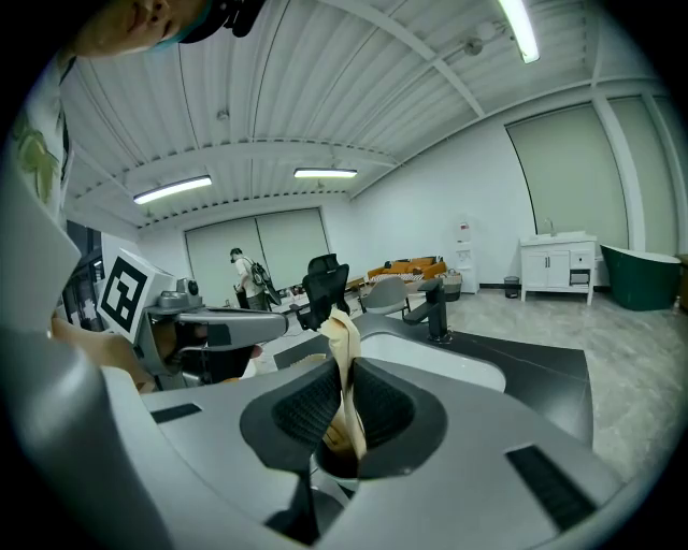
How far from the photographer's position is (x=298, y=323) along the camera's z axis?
10.884 ft

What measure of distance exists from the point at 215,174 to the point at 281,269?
2.74m

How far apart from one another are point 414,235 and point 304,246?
9.740 feet

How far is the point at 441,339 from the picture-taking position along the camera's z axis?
437 millimetres

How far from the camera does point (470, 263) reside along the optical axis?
2.46m

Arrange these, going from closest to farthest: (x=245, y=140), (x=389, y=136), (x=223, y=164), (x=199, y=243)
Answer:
(x=245, y=140)
(x=223, y=164)
(x=389, y=136)
(x=199, y=243)

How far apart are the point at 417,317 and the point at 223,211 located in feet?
15.64

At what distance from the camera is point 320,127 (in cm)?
194.4

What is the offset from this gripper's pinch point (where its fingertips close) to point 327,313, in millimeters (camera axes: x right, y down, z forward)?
(-214, 349, 1739)

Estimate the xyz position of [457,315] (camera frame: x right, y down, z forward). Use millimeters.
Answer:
(1611, 540, 2085)

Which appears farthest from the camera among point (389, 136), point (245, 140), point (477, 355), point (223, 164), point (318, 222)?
point (318, 222)

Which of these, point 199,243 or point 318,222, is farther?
point 318,222

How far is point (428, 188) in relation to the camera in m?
3.06

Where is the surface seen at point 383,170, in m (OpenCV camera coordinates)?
(0.910, -2.685, 3.580)

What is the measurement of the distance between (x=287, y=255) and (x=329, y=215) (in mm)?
1716

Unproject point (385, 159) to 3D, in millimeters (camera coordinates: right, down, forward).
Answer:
(843, -2584, 3048)

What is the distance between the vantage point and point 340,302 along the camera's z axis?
73.90 inches

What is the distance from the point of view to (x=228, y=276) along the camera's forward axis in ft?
11.99

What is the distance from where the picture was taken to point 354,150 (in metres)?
2.67

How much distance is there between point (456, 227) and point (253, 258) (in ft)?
15.31

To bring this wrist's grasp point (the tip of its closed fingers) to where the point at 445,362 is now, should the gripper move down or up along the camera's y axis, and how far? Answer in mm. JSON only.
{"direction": "down", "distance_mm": 169}

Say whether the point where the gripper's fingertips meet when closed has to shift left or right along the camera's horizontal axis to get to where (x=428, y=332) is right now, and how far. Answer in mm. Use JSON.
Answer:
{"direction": "right", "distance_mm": 290}

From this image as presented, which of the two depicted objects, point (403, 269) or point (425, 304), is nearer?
point (425, 304)

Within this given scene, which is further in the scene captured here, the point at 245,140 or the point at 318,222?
the point at 318,222

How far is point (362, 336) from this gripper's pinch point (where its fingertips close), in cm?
54.0

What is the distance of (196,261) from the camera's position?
10.671 ft

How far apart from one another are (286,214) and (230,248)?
1771 mm
